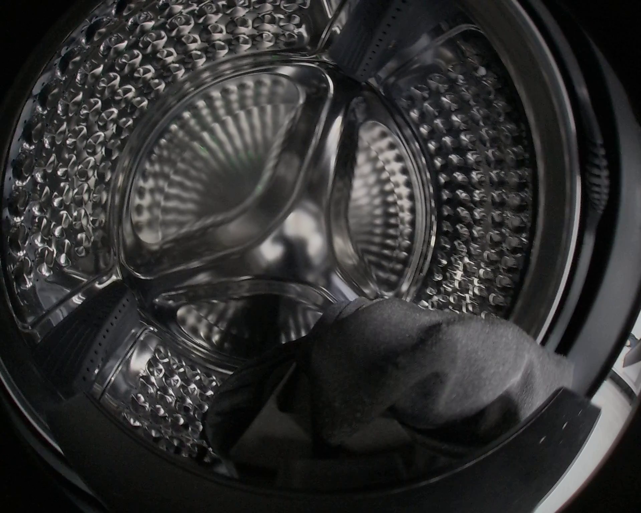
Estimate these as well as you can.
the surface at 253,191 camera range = 17.1cm
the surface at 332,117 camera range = 17.5cm
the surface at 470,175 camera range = 17.8cm
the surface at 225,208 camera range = 17.2cm
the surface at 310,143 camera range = 17.7cm
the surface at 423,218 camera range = 27.9cm
